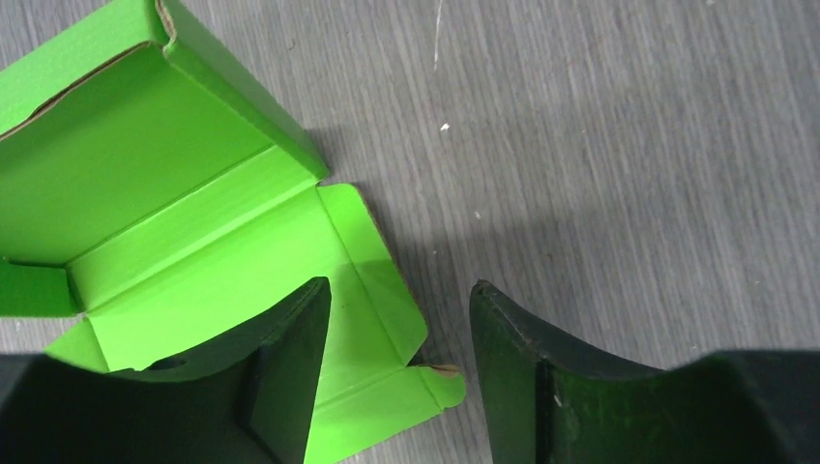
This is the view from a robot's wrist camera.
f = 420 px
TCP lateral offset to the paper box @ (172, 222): 10 cm to the left
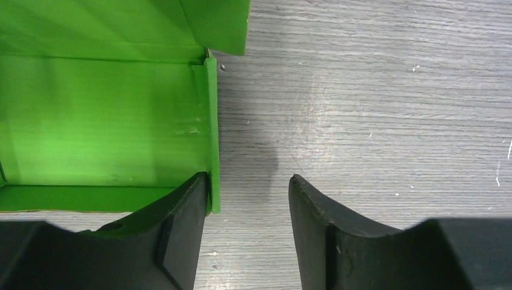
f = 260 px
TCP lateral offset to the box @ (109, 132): 8 cm to the left
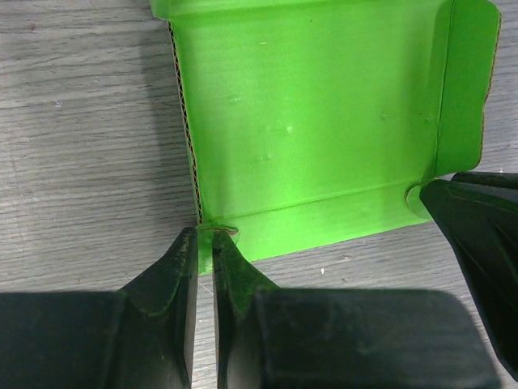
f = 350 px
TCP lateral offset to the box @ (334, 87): 5 cm to the right
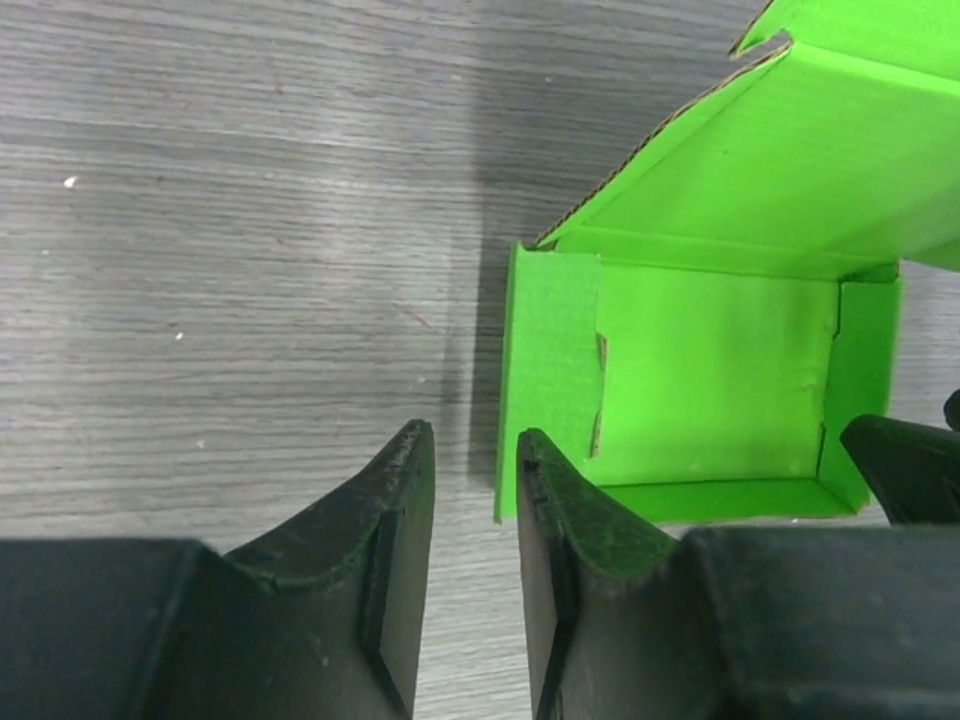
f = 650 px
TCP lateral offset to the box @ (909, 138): 9 cm to the right
